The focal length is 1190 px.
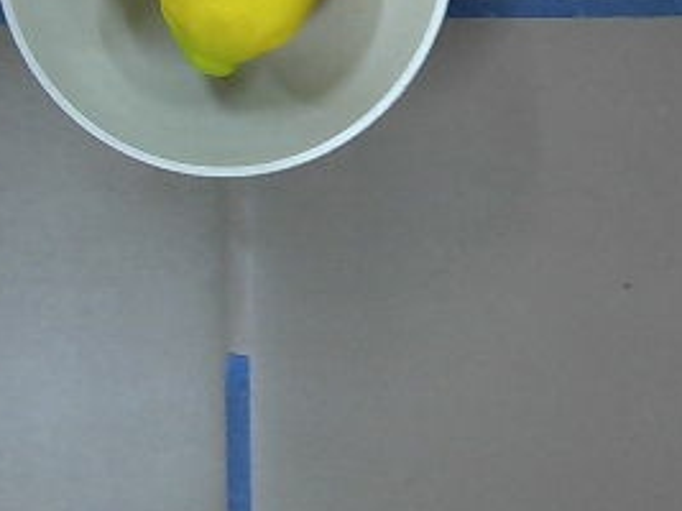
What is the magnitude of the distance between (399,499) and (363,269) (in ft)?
0.310

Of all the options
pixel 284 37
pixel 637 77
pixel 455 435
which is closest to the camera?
pixel 284 37

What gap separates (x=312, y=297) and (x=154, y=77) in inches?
4.17

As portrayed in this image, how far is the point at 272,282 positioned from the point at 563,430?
129 mm

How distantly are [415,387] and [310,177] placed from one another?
9.3cm

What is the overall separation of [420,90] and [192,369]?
14.3 centimetres

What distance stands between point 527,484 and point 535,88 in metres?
0.158

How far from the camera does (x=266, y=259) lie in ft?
1.547

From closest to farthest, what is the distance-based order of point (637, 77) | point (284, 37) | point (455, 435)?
point (284, 37)
point (637, 77)
point (455, 435)

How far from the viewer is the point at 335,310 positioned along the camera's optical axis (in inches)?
18.62

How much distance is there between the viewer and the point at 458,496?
48.3 cm

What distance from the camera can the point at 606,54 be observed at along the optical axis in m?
0.448

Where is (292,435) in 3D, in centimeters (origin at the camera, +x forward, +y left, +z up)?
(48.3, 1.9, -7.2)

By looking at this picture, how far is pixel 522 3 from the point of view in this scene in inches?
17.61

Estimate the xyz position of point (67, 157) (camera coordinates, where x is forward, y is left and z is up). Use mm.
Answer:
(470, 108, 39)

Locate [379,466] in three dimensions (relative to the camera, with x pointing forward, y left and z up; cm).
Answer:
(48.3, -1.5, -8.4)

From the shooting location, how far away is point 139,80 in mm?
436

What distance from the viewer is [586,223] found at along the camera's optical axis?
18.11 inches

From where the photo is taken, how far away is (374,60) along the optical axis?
42.7cm

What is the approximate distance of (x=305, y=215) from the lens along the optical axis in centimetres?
46.8

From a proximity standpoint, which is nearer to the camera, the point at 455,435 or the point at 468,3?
the point at 468,3

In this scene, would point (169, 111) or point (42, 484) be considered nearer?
point (169, 111)

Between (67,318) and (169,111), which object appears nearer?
(169,111)
